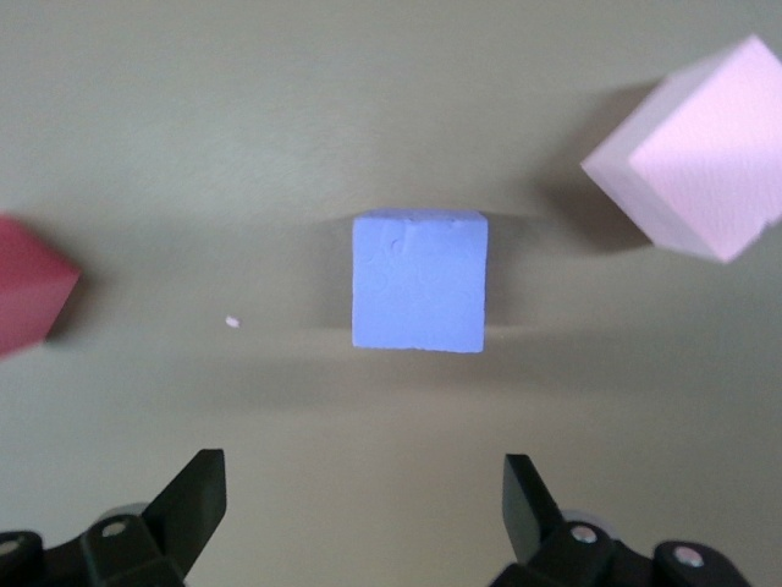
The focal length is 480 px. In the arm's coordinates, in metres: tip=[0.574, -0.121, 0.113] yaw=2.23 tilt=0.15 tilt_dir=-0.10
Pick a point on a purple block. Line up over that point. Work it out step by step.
Purple block: at (418, 281)
Where the gripper would land: (397, 365)
Gap right in the image ≈ 0.017 m
Gap up in the image ≈ 0.061 m
Image right, in the arm's axes = (cos(yaw), sin(yaw)) = (cos(2.23), sin(2.23)) = (-0.612, 0.790)
Image up, in the arm's axes = (-sin(yaw), cos(yaw)) = (-0.790, -0.612)
Move = gap right · image right + gap up · image up = 0.017 · (-0.612, 0.790) + 0.061 · (-0.790, -0.612) = (-0.059, -0.024) m
Goal = tip + move = (0.574, -0.121) + (-0.059, -0.024) = (0.515, -0.145) m
Distance to move = √((-0.059)² + (-0.024)²) = 0.064 m
Lined up already (within 0.02 m)? 0.064 ≥ 0.02, so no
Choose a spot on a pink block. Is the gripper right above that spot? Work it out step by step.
Pink block: at (698, 153)
Where the gripper would land: (397, 365)
Gap right in the image ≈ 0.124 m
Gap up in the image ≈ 0.110 m
Image right, in the arm's axes = (cos(yaw), sin(yaw)) = (cos(2.23), sin(2.23)) = (-0.612, 0.790)
Image up, in the arm's axes = (-sin(yaw), cos(yaw)) = (-0.790, -0.612)
Move = gap right · image right + gap up · image up = 0.124 · (-0.612, 0.790) + 0.110 · (-0.790, -0.612) = (-0.163, 0.031) m
Goal = tip + move = (0.574, -0.121) + (-0.163, 0.031) = (0.411, -0.090) m
Distance to move = √((-0.163)² + 0.031²) = 0.166 m
Lined up (within 0.02 m)? 0.166 ≥ 0.02, so no
